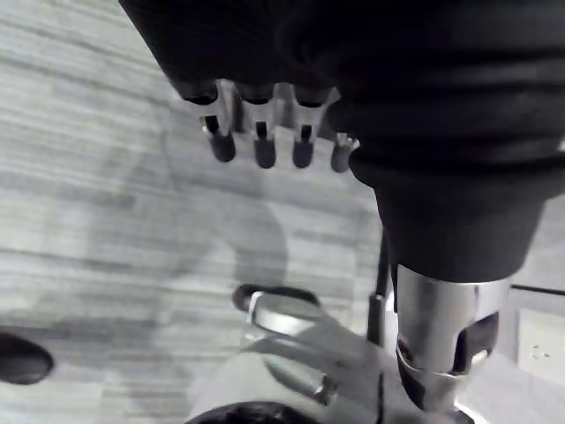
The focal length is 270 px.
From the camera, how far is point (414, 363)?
3.15 inches

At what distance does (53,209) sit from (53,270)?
10.8cm

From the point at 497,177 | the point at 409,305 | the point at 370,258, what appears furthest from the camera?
the point at 370,258

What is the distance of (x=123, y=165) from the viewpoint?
1.690 feet

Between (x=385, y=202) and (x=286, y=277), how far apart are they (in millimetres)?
554

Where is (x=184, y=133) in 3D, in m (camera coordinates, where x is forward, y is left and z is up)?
(0.557, 0.221, 0.182)

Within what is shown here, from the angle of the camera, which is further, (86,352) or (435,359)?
(86,352)

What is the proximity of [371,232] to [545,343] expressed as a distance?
386 millimetres

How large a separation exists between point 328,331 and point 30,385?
547 mm

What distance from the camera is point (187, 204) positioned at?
1.797 ft

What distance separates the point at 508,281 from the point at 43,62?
2.391 ft

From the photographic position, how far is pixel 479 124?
45 mm

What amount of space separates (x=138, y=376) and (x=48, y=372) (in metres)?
0.146

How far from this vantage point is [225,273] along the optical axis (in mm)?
563

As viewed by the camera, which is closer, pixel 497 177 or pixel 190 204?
pixel 497 177

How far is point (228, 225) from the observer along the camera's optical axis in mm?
571

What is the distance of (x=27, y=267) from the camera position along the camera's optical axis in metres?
0.466

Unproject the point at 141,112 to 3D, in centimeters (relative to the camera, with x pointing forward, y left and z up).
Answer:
(53.3, 29.7, 21.6)

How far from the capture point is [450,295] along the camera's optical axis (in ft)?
0.211

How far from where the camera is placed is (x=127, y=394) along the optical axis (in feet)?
1.634

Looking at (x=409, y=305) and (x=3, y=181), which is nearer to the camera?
(x=409, y=305)

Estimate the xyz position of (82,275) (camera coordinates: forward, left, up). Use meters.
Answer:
(0.488, 0.379, -0.097)

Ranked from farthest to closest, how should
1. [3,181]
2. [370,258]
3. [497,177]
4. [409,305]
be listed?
[370,258]
[3,181]
[409,305]
[497,177]
